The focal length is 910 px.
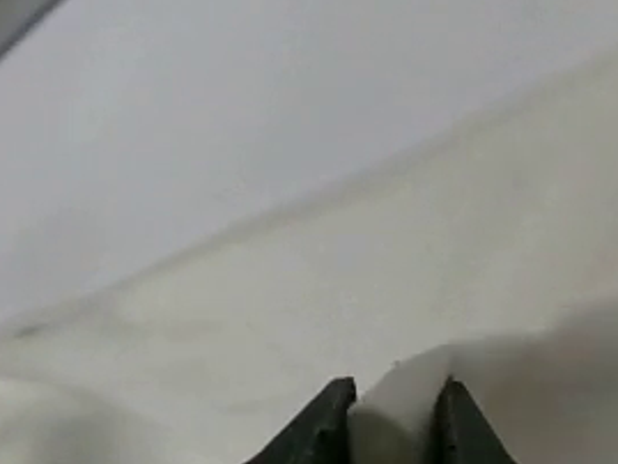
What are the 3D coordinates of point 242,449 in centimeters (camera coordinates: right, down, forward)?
(-2.5, 8.3, 34.5)

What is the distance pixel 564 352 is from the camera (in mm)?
233

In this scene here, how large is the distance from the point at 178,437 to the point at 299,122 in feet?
0.49

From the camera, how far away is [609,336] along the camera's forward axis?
224 mm

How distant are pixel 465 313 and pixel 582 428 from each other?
0.170 feet

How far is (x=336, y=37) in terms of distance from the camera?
0.29 meters

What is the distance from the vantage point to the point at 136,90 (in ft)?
1.22

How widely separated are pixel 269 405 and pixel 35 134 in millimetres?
184

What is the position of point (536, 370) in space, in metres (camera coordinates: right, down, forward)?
(0.061, 0.037, 0.236)

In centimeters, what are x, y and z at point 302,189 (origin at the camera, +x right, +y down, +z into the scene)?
(-0.1, -1.4, 30.7)

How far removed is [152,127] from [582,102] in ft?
0.63

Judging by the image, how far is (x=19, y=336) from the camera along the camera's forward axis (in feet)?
1.54

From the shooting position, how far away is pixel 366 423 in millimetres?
133

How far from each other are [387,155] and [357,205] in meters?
0.02

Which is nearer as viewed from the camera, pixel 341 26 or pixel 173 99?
pixel 341 26

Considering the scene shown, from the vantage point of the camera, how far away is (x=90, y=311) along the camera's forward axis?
16.39 inches

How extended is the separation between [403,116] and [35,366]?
26.7 centimetres

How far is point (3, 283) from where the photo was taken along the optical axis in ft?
1.56

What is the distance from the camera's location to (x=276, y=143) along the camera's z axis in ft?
1.03
